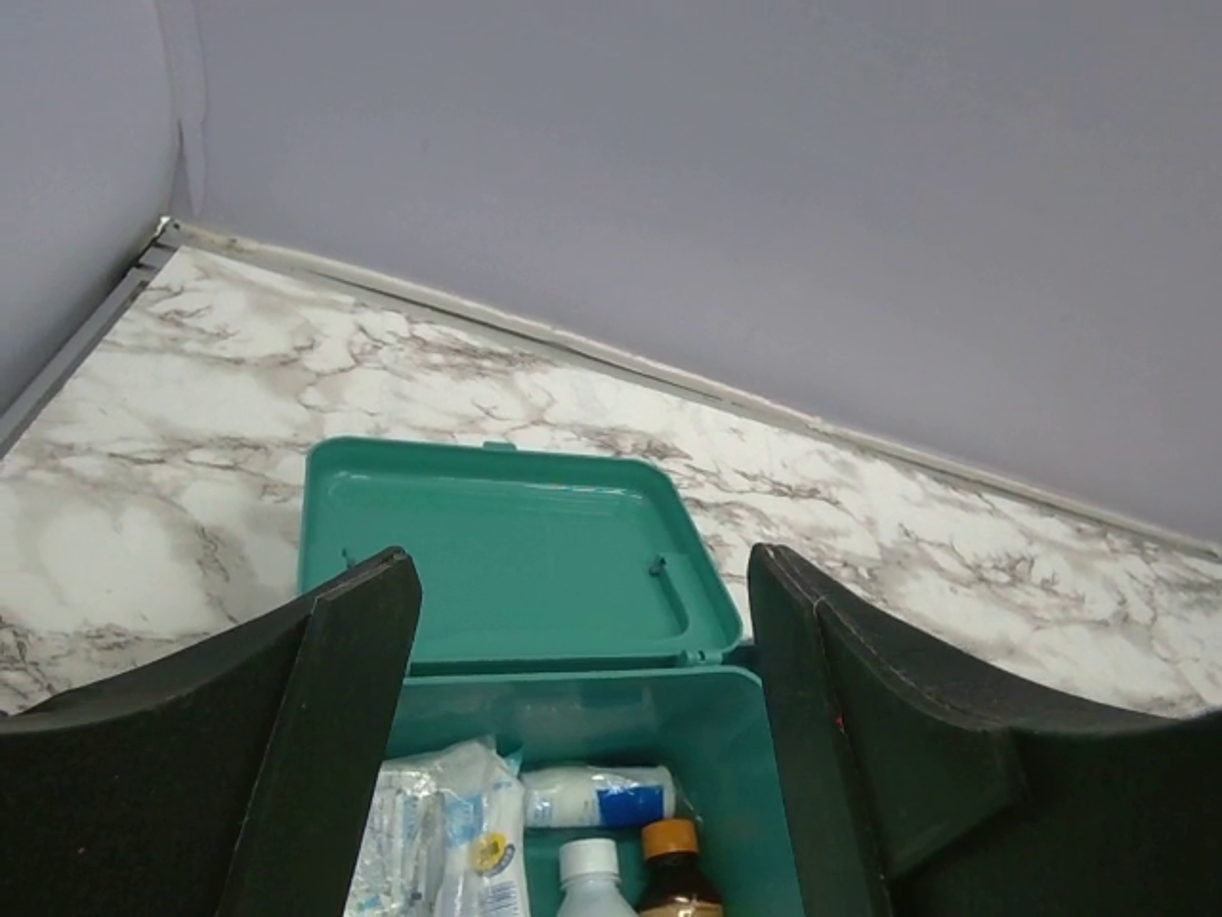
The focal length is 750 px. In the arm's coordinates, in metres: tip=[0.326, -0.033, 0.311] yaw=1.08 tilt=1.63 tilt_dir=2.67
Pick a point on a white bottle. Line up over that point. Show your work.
White bottle: at (587, 860)
Where the gripper would land: (414, 866)
Offset right in the picture ≈ 0.086 m
Offset up in the picture ≈ 0.021 m
Picture right, in the arm's axes = (cos(yaw), sin(yaw)) = (cos(1.08), sin(1.08)) = (0.471, 0.882)
Picture up, in the arm's axes = (-sin(yaw), cos(yaw)) = (-0.882, 0.471)
Move = offset right × picture right + offset up × picture up = 0.086 × (0.471, 0.882) + 0.021 × (-0.882, 0.471) = (0.022, 0.086) m
Target = tip + move = (0.326, -0.033) + (0.022, 0.086) = (0.348, 0.053) m
Distance to move = √(0.022² + 0.086²) = 0.089 m
Lined up to begin with (within 0.02 m)? 0.089 ≥ 0.02, so no
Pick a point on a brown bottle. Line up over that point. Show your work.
Brown bottle: at (676, 889)
Where the gripper would land: (414, 866)
Offset right in the picture ≈ 0.131 m
Offset up in the picture ≈ 0.011 m (measured in the arm's xy plane; from this camera angle, the point appears below the landing spot)
Picture right, in the arm's axes = (cos(yaw), sin(yaw)) = (cos(1.08), sin(1.08)) = (0.471, 0.882)
Picture up, in the arm's axes = (-sin(yaw), cos(yaw)) = (-0.882, 0.471)
Move = offset right × picture right + offset up × picture up = 0.131 × (0.471, 0.882) + 0.011 × (-0.882, 0.471) = (0.052, 0.121) m
Target = tip + move = (0.326, -0.033) + (0.052, 0.121) = (0.378, 0.088) m
Distance to move = √(0.052² + 0.121²) = 0.132 m
Lined up to begin with (within 0.02 m)? 0.132 ≥ 0.02, so no
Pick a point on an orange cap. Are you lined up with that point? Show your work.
Orange cap: at (673, 835)
Where the gripper would land: (414, 866)
Offset right in the picture ≈ 0.132 m
Offset up in the picture ≈ 0.037 m
Picture right, in the arm's axes = (cos(yaw), sin(yaw)) = (cos(1.08), sin(1.08)) = (0.471, 0.882)
Picture up, in the arm's axes = (-sin(yaw), cos(yaw)) = (-0.882, 0.471)
Move = offset right × picture right + offset up × picture up = 0.132 × (0.471, 0.882) + 0.037 × (-0.882, 0.471) = (0.030, 0.134) m
Target = tip + move = (0.326, -0.033) + (0.030, 0.134) = (0.356, 0.101) m
Distance to move = √(0.030² + 0.134²) = 0.137 m
Lined up (within 0.02 m)? 0.137 ≥ 0.02, so no
